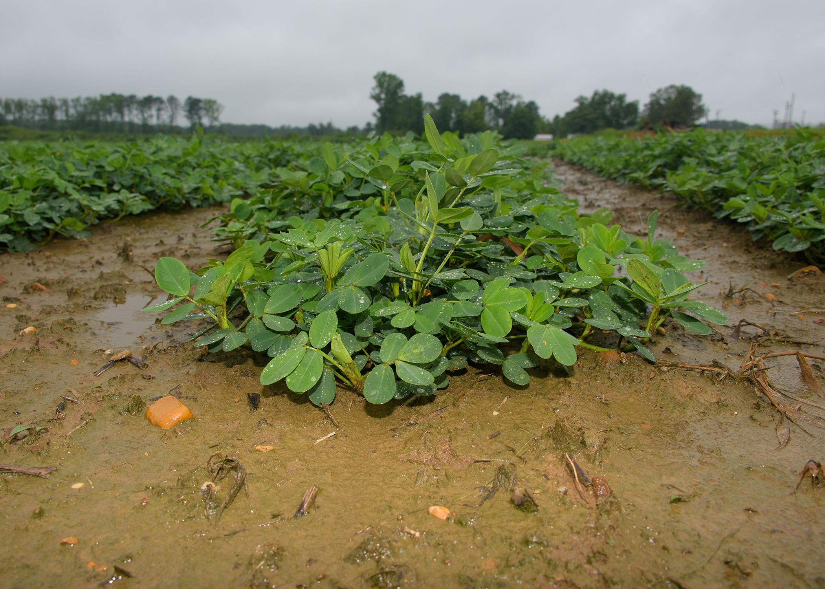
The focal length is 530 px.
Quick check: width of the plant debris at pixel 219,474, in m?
0.032 m.
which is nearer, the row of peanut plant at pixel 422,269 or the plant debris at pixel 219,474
The plant debris.
